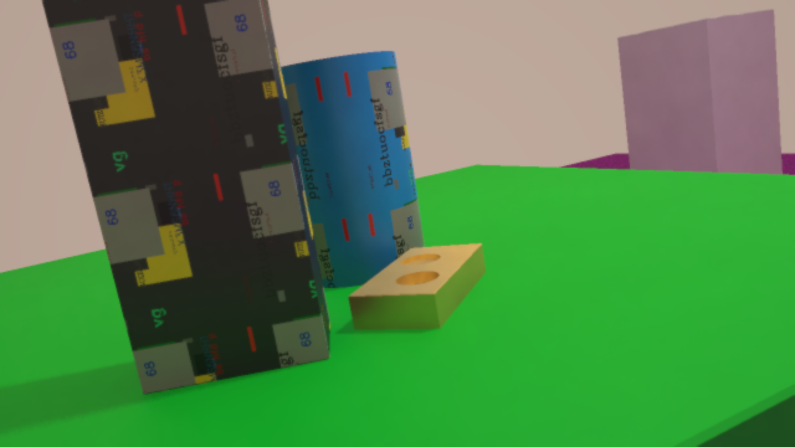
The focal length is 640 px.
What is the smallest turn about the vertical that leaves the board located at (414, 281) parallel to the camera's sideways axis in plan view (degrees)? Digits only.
68
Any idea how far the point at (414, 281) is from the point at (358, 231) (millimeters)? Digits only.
68
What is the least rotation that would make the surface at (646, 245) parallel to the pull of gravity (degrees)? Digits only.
90
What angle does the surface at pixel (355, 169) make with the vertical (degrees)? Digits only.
0
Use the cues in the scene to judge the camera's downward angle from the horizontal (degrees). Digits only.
11
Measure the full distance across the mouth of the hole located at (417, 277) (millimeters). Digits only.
24
